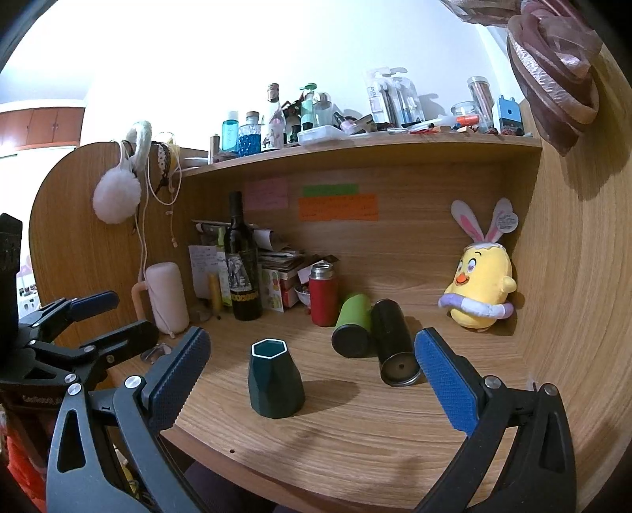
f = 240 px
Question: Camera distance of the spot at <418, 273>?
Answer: Around 0.561 m

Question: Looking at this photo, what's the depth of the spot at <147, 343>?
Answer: Around 0.117 m

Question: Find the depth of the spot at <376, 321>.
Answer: Around 0.409 m

